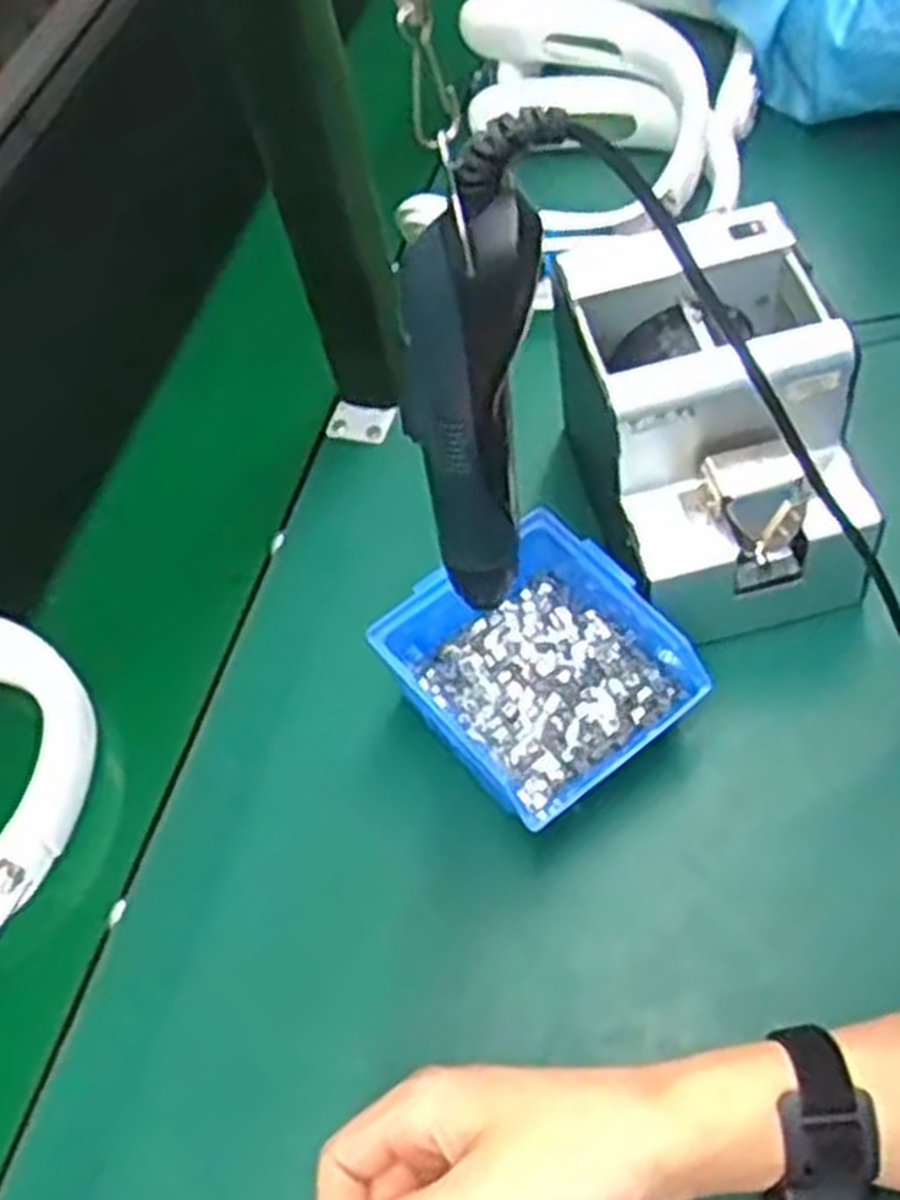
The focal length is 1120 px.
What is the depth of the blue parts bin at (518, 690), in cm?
58.2
